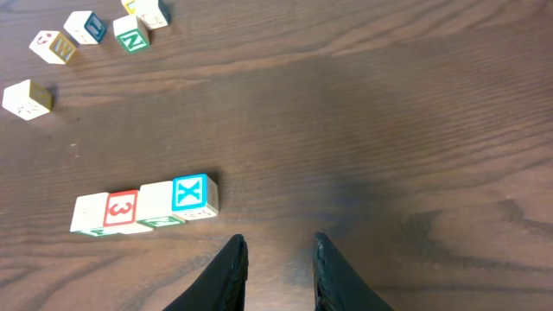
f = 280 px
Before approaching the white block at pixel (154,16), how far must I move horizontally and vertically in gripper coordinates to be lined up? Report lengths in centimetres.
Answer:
15.6 centimetres left; 8.3 centimetres up
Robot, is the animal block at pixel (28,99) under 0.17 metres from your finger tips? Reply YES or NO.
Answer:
NO
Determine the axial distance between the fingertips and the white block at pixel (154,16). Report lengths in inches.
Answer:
12.8 inches
